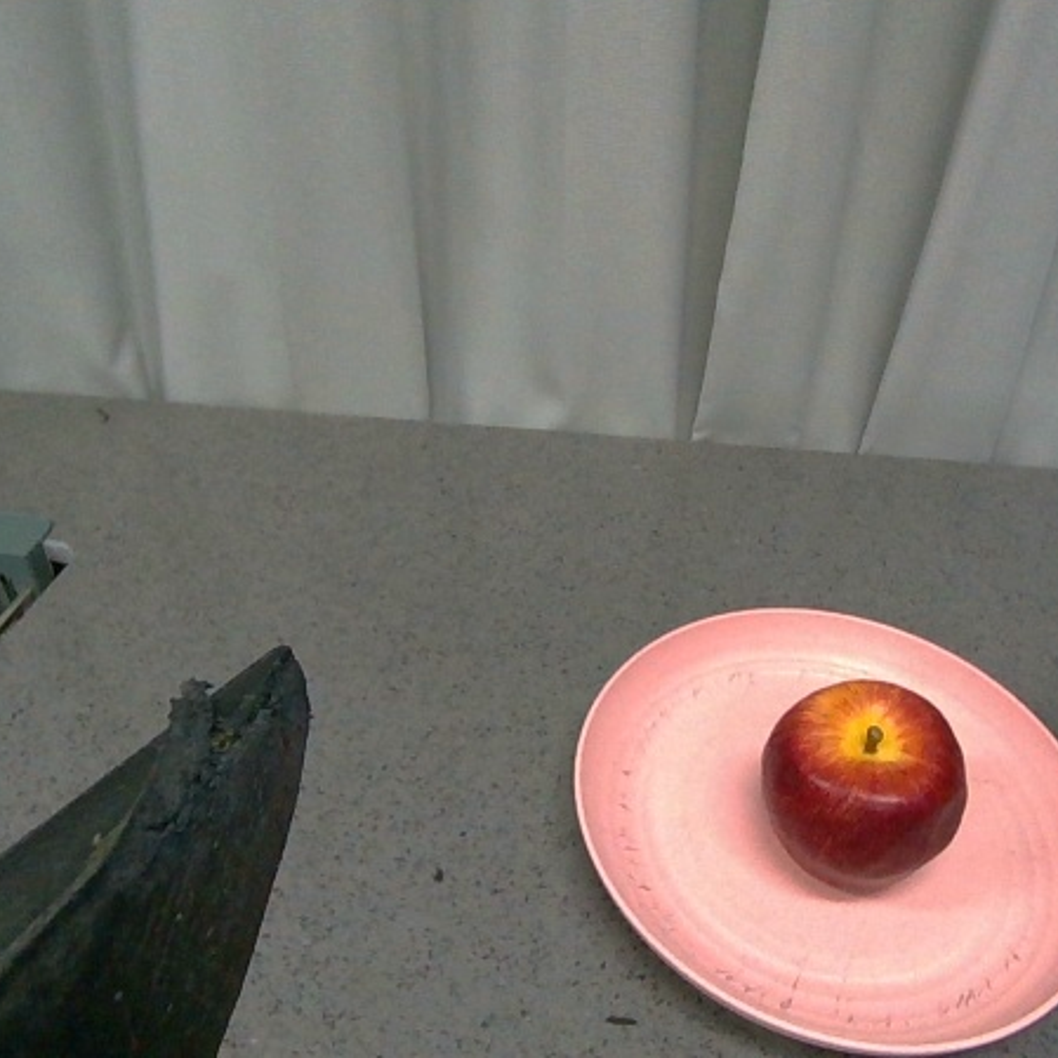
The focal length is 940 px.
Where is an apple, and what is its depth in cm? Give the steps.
Location: (863, 762)
Opposite edges: (818, 692), (909, 873)
Size in pixels = sqrt((909 - 818)**2 + (873 - 692)**2) = 203 px
Real size ~ 7.6 cm
Depth = focal length * real size / size in pixels = 940 * 7.6 / 203 = 35.2 cm
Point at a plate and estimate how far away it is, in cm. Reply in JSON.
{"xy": [936, 964], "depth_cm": 36.5}
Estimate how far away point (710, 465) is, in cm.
68.7
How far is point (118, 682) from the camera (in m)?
0.48
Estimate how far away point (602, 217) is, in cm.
62.4
